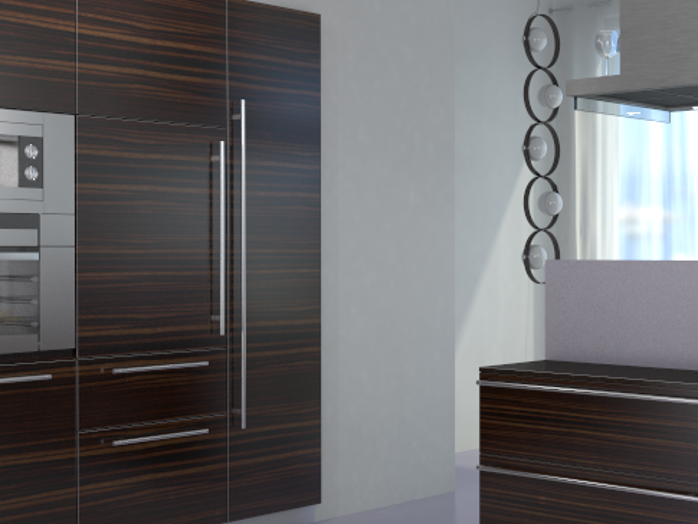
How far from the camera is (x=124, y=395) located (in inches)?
214

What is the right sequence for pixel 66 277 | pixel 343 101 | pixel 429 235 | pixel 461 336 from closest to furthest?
pixel 66 277 < pixel 343 101 < pixel 429 235 < pixel 461 336

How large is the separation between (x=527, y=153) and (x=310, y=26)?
220 centimetres

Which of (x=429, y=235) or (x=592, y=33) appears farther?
(x=592, y=33)

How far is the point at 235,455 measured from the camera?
5880 mm

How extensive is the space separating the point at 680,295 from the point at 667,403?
647mm

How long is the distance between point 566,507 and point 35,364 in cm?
219

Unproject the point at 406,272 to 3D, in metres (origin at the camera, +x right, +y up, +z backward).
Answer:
(0.31, -0.06, -6.80)

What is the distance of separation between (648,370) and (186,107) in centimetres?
230

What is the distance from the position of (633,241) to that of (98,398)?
459 centimetres

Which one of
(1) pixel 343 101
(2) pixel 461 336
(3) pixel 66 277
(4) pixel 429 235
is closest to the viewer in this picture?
(3) pixel 66 277

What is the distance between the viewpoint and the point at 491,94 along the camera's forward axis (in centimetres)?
871

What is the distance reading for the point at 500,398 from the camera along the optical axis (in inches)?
207

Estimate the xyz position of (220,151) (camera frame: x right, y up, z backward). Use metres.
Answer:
(-0.57, 0.49, -5.75)

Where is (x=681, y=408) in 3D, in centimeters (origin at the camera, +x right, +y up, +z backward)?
(123, -54, -467)

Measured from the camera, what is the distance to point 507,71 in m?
8.84

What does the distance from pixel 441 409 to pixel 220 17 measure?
2.52m

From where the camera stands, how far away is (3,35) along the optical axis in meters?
5.02

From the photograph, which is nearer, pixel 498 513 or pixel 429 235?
pixel 498 513

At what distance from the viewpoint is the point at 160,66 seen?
5561 millimetres

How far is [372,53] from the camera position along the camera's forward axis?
21.7 feet

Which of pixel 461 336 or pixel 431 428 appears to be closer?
pixel 431 428

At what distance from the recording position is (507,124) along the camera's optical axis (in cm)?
884
